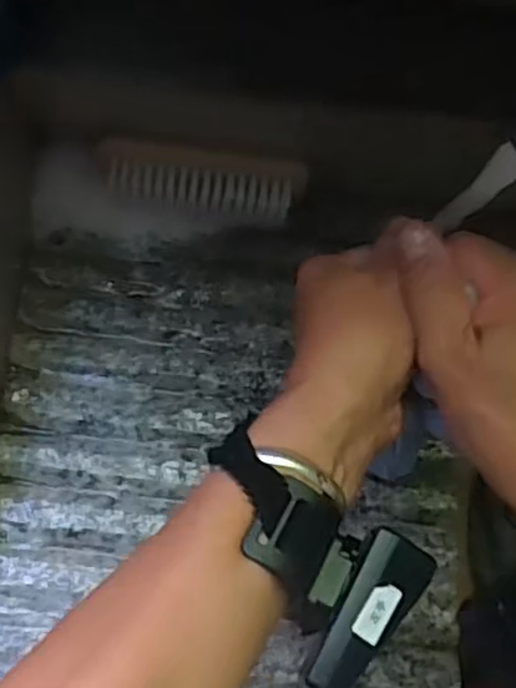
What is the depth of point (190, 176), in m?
0.478
